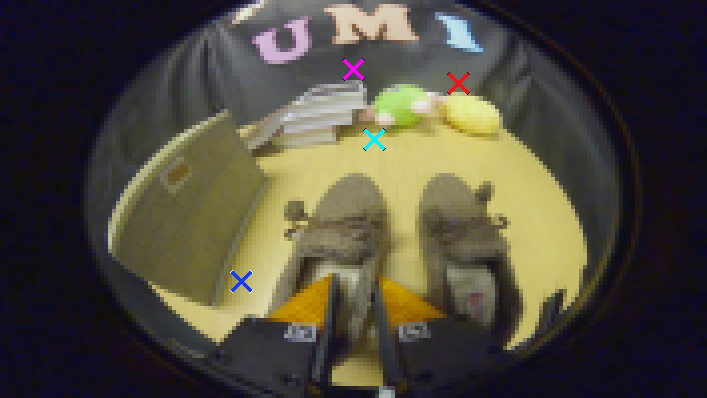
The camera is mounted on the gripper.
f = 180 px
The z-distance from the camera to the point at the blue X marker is 191 millimetres.
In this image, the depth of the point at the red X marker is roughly 502 millimetres.
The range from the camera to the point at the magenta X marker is 548 millimetres.
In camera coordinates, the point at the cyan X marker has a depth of 375 millimetres.
